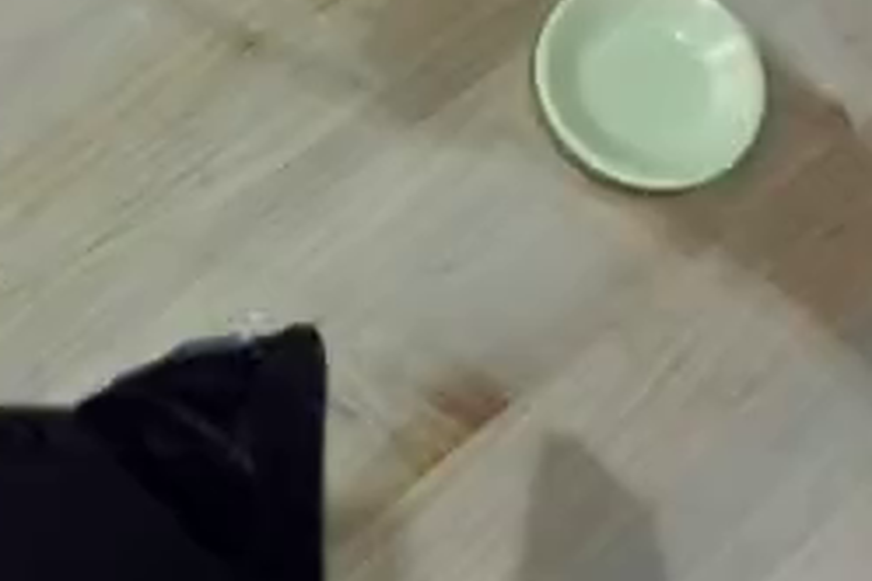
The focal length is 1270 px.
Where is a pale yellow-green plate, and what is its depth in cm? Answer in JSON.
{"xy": [646, 57], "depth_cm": 43.6}
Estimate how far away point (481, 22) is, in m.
0.44
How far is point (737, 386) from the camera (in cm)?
41.5
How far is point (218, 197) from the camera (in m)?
0.41
